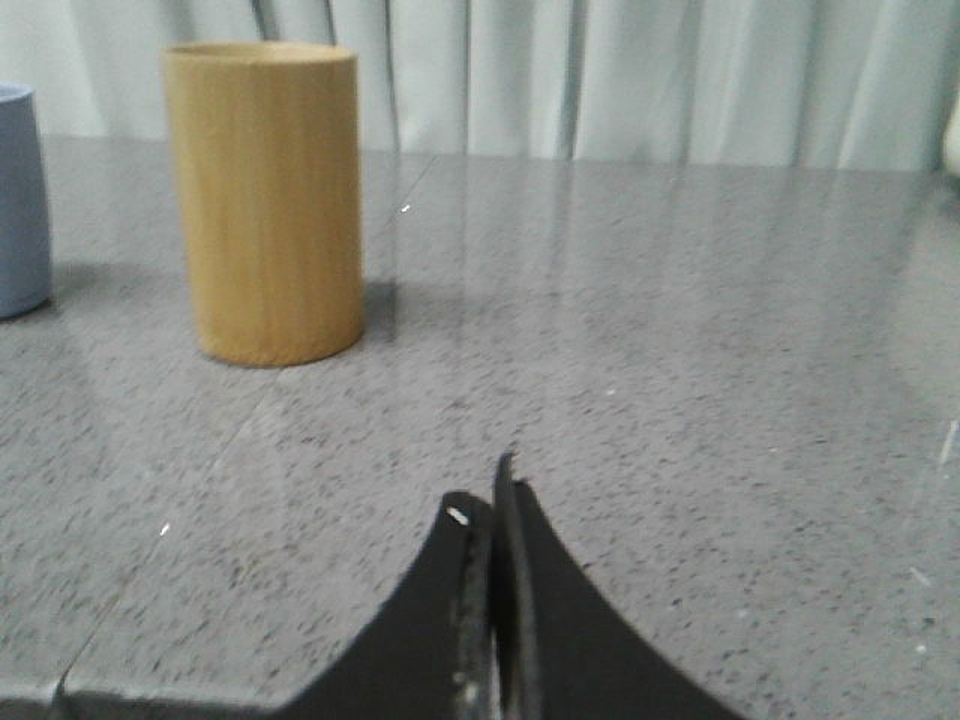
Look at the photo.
The blue cup — depth? -> About 0.362 meters.
Can the hand, opened 0.04 meters, get around the cylinder? -> no
How long is the cylinder at its longest point? -> 0.153 meters end to end.
I'd like the distance from the camera to the cylinder. -> The depth is 0.305 meters.
